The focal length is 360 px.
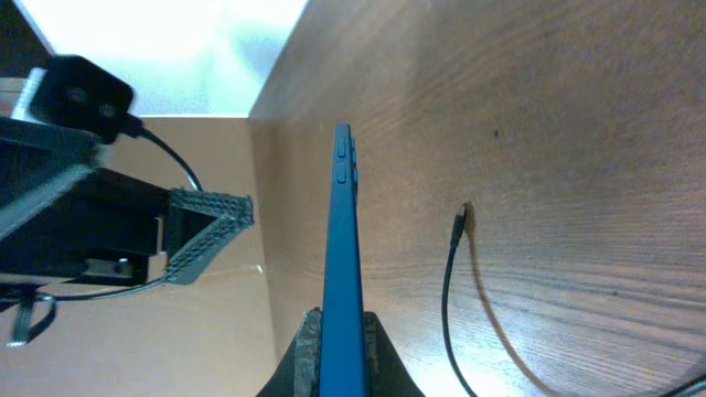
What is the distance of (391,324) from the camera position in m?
0.397

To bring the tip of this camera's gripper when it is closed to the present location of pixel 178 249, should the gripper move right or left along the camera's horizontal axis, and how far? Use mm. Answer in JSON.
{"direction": "left", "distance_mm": 115}

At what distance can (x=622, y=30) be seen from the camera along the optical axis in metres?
0.176

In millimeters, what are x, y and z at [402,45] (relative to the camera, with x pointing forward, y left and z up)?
(339, -50, 144)

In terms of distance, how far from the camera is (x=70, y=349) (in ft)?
2.540

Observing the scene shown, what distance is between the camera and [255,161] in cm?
96.1

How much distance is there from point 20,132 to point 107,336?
2.805ft

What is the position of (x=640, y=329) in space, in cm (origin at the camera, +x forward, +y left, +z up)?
(17.9, -14.7, -6.7)

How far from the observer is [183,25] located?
56.3 cm

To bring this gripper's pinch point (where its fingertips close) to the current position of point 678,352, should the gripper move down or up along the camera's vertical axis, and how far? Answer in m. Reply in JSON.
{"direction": "down", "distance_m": 0.038}

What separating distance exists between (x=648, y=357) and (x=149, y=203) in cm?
30.2

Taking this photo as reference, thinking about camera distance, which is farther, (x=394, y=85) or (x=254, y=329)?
(x=254, y=329)

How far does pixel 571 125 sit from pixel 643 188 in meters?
0.050

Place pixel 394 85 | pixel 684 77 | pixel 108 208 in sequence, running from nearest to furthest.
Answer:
pixel 684 77 < pixel 108 208 < pixel 394 85

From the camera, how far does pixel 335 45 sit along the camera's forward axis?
464 mm

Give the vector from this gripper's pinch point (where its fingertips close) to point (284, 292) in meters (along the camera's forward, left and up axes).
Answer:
(0.713, 0.148, -0.181)

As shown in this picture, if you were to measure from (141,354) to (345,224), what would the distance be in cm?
94.5

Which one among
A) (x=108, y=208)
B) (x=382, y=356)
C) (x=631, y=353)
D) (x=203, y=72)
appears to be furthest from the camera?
(x=203, y=72)

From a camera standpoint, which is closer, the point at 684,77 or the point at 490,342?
the point at 684,77

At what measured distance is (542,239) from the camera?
225 mm

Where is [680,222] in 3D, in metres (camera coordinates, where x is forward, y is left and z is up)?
(0.162, -0.150, -0.011)

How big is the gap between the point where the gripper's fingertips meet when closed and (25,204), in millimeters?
133

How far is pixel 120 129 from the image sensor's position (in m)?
0.238

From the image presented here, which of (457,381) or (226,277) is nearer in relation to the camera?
(457,381)

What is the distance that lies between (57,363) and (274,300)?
0.469 meters

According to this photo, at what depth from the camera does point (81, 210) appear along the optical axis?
0.681ft

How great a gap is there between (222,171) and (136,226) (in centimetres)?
73.3
